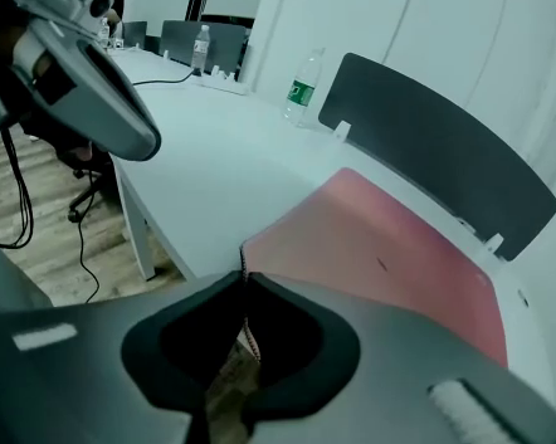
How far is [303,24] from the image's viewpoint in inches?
19.08

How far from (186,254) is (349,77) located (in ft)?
1.99

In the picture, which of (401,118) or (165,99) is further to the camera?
(401,118)

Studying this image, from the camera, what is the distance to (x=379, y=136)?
1.630 feet

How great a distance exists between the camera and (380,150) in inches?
20.28

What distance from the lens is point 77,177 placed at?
802 millimetres

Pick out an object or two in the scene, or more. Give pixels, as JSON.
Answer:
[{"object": "dark panel", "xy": [437, 147]}]

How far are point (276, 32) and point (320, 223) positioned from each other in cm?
82.1

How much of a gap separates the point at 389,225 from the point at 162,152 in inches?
14.50

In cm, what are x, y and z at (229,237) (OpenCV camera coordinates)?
(-4.6, 1.5, 18.3)

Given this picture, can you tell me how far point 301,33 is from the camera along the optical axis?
0.51 metres

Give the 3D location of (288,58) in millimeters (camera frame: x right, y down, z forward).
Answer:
(65, -638, 586)

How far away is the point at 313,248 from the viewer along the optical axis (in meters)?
0.21

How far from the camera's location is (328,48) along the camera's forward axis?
50.4 cm

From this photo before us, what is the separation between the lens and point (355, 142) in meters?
0.54

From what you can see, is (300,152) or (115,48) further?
(115,48)

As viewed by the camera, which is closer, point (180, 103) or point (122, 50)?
point (180, 103)

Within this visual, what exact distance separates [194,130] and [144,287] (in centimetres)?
75.0
